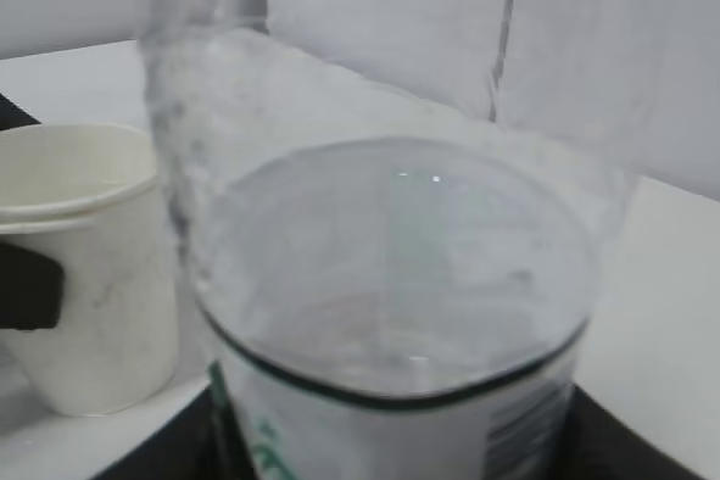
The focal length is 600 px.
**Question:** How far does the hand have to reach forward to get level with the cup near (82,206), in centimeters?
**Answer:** 7.0

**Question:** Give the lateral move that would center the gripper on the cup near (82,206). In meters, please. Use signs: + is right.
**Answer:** -0.087

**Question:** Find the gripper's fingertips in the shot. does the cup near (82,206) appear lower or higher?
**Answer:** higher

